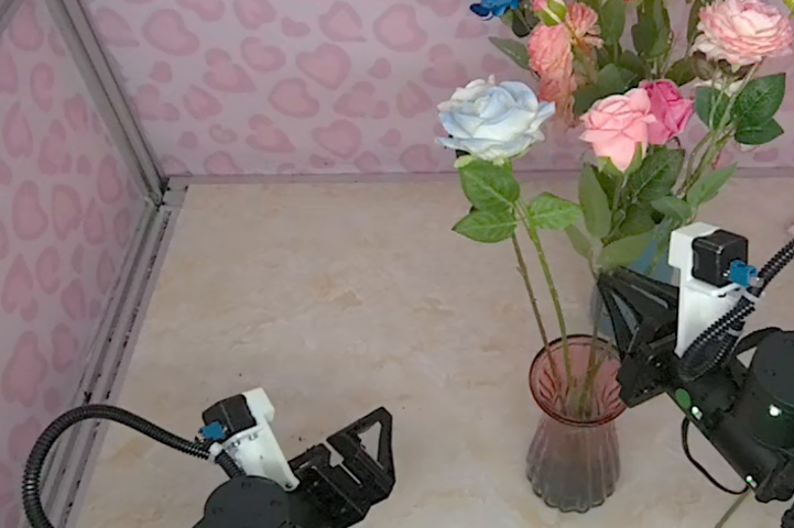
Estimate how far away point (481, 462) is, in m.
0.950
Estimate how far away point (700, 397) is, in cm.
58.6
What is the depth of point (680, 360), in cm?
59.9
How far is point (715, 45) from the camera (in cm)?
63.5
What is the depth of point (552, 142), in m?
0.655
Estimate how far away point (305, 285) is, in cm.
110.9
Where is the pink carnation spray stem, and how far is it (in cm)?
(555, 46), 76.3 cm
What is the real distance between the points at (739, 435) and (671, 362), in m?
0.070
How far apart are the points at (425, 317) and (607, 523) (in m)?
0.351
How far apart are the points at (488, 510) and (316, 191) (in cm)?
56.1
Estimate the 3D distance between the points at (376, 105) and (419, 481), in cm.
52.8
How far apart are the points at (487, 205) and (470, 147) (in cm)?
5.7
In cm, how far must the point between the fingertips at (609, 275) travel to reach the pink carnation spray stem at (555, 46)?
22.8
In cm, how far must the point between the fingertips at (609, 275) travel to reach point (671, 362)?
10.4
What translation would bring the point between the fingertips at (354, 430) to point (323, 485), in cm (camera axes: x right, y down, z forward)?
-0.5, 2.1, -10.6
